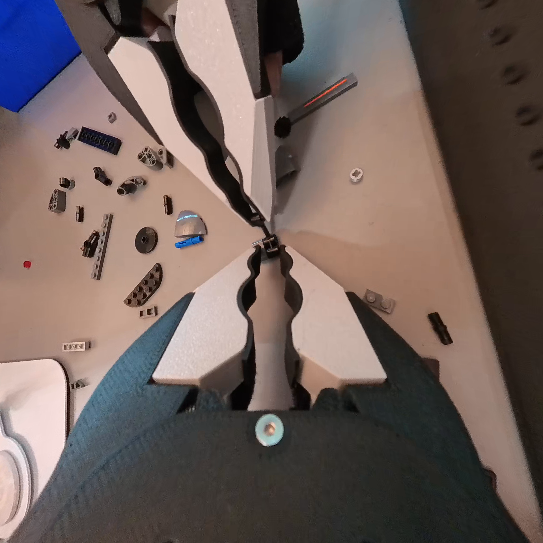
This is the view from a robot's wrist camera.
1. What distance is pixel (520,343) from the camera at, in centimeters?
10.0 centimeters.
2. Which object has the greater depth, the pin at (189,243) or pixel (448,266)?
The pin at (189,243).
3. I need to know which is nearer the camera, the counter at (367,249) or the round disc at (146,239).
The counter.
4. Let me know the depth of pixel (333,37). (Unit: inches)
6.3 inches.
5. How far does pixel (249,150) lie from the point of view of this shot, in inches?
4.4 inches.
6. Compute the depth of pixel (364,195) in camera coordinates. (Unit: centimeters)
14.2 centimeters.
